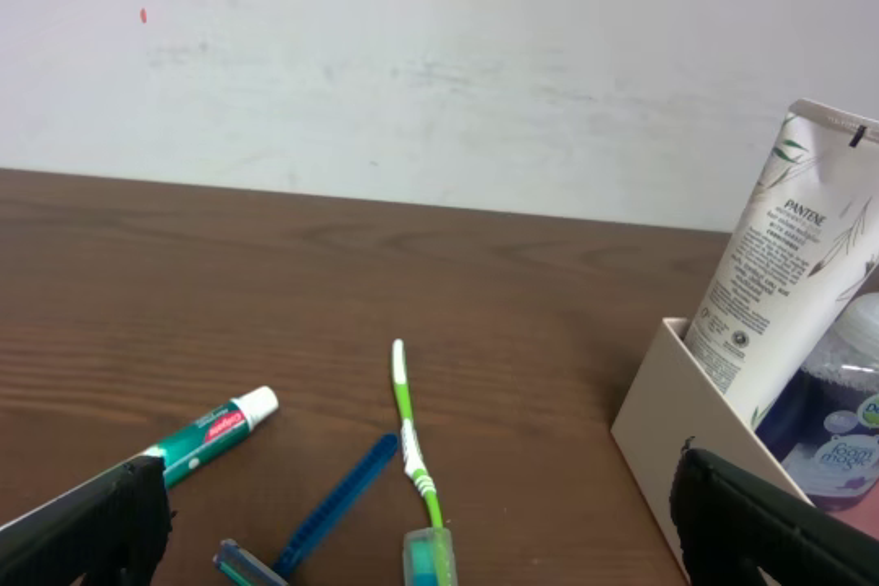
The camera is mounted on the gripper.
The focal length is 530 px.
(1) Tell me which is closer to the gripper: the tube seen at [839, 196] or the bottle seen at [842, 424].
Solution: the tube
